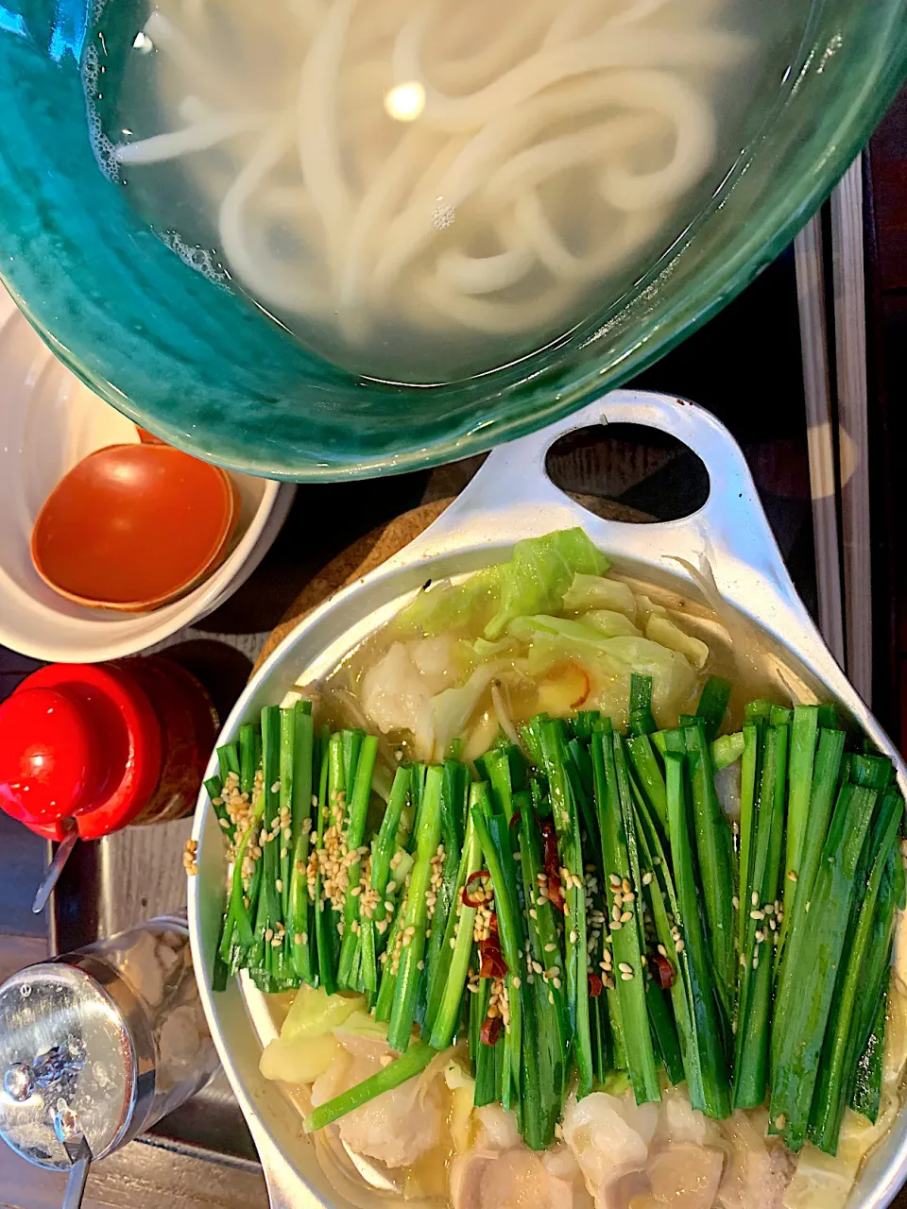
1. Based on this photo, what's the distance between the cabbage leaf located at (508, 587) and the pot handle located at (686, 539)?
Around 0.05 m.
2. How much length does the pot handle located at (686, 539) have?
Around 0.07 m.
